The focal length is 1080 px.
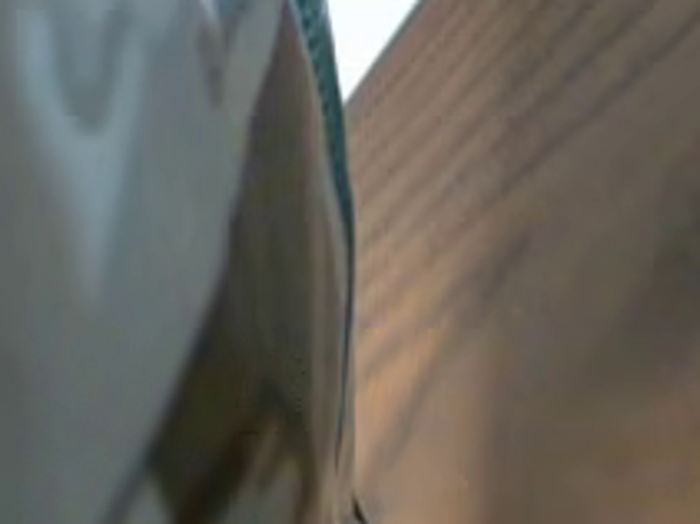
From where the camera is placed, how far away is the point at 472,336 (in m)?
0.250

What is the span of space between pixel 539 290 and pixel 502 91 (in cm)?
4.7

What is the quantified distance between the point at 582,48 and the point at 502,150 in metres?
0.028

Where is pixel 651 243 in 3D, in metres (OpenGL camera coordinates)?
(0.060, 0.004, -0.223)

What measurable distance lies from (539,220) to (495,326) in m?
0.026

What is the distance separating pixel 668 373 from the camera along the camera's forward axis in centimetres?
21.9

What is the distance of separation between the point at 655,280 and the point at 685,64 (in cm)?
4.3

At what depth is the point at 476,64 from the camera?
256 millimetres

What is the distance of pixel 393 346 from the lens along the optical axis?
266 mm

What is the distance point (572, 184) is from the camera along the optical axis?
9.32 inches

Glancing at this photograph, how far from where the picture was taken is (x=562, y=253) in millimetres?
237

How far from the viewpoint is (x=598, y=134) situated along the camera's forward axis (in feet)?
0.766

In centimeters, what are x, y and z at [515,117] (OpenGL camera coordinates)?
(3.6, 3.2, -24.8)

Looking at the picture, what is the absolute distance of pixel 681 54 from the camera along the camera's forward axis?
0.223 metres

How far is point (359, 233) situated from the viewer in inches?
10.87

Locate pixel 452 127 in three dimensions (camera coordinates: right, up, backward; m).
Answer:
(0.023, 0.032, -0.259)
